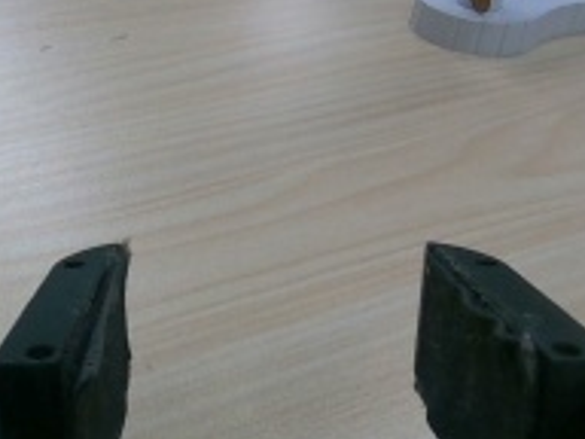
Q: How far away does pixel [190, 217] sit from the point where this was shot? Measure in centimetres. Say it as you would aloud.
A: Twenty centimetres.
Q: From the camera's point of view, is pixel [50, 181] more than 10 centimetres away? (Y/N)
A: Y.
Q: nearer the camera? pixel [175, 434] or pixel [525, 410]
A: Pixel [525, 410].
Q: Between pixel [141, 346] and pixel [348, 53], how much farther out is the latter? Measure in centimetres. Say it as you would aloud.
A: Fourteen centimetres.
